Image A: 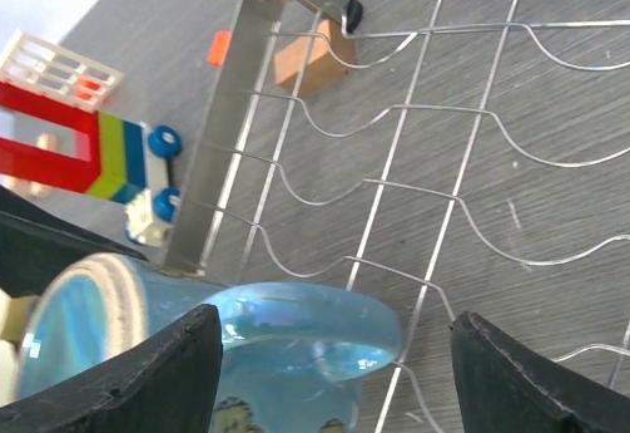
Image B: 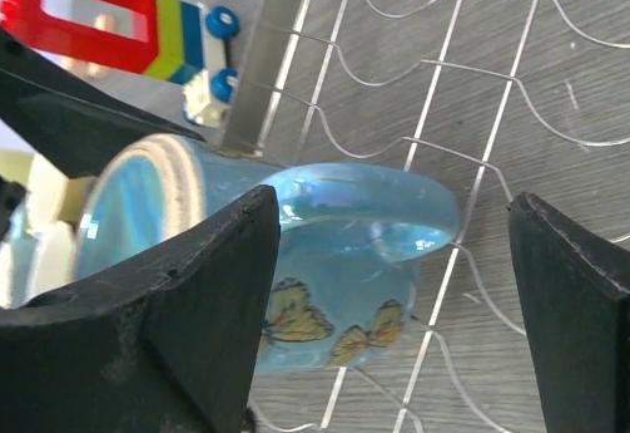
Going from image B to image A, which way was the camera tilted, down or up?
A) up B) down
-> A
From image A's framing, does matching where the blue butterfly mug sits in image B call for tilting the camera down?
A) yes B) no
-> A
